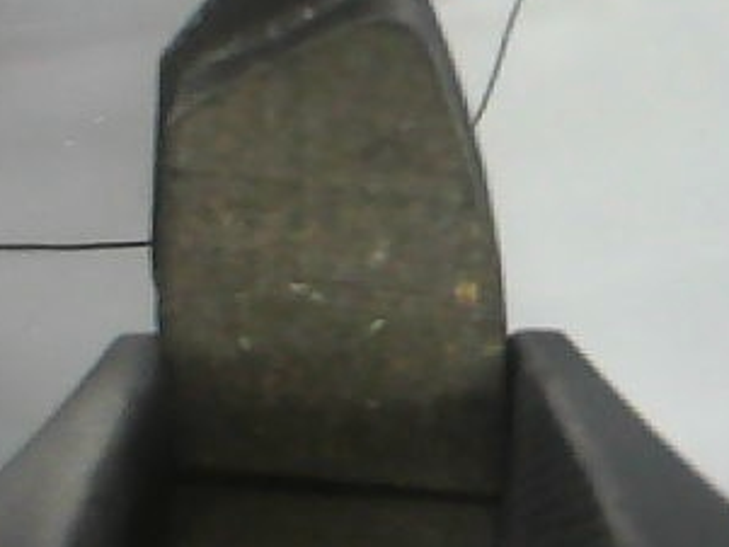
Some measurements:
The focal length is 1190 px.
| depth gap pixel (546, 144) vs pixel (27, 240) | 30.5 centimetres |
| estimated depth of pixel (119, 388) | 11.2 centimetres |
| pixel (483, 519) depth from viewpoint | 12.4 centimetres |
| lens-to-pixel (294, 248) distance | 11.6 centimetres |
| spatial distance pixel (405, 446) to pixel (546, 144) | 160.9 centimetres |
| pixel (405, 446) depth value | 12.1 centimetres |
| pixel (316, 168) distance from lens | 11.5 centimetres |
